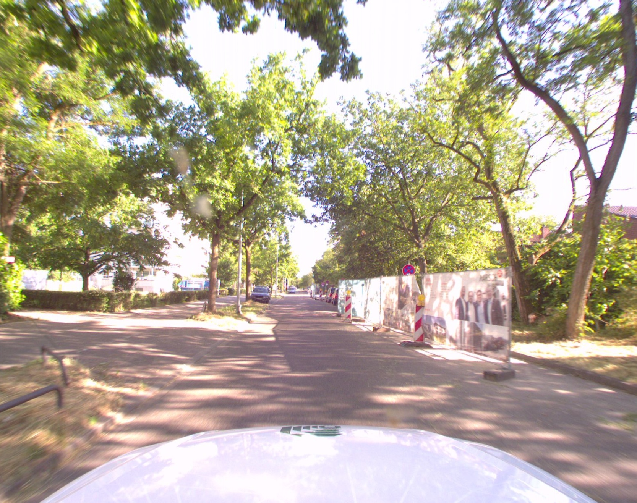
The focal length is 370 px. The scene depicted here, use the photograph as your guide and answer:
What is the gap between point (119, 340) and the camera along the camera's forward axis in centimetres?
899

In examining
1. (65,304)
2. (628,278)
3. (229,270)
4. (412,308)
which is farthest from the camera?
(229,270)

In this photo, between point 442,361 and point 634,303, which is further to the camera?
point 634,303

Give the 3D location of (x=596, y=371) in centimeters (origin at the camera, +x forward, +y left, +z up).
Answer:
(687, -512, -220)

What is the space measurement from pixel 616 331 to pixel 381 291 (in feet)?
23.9

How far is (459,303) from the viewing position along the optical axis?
828 centimetres

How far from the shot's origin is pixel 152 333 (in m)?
10.5

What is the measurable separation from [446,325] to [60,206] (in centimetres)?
1416

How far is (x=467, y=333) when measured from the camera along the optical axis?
7.91 metres

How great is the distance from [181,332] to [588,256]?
42.2ft

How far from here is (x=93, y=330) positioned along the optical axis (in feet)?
34.0

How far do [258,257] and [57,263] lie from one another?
36.5 m

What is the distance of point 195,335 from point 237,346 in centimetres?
200

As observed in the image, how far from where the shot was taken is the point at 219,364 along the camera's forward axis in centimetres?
713

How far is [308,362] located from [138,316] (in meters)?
10.9

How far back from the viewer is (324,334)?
1202 centimetres

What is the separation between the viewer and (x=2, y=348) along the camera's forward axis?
7105mm

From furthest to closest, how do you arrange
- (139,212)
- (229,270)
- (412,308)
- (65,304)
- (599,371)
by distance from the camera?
(229,270) → (139,212) → (65,304) → (412,308) → (599,371)

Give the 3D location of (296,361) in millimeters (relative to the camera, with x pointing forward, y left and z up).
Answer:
(7511, 465, -2267)

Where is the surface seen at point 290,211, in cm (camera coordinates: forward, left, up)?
(2748, 213, 287)

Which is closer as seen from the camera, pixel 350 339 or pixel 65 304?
pixel 350 339

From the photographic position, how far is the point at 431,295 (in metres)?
9.62

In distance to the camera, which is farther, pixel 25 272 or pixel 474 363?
pixel 25 272
